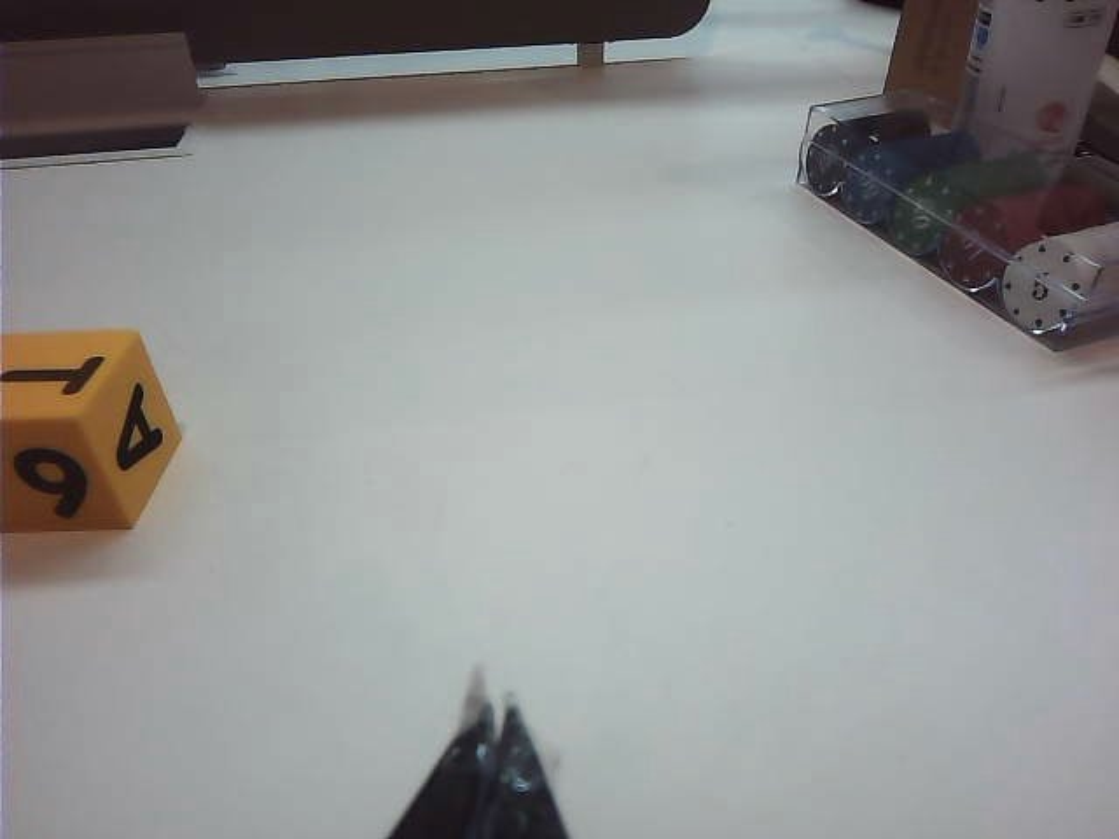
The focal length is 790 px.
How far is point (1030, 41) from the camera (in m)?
0.41
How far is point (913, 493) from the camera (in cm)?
28.6
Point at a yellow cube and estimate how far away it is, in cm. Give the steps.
Location: (88, 420)
Endpoints: (90, 332), (90, 528)
Apparent span = 528 - 332 = 196 px
True span: about 6.8 cm
Distance = focal length * true span / apparent span = 790 * 6.8 / 196 = 27.4 cm
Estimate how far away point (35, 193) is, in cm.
50.7
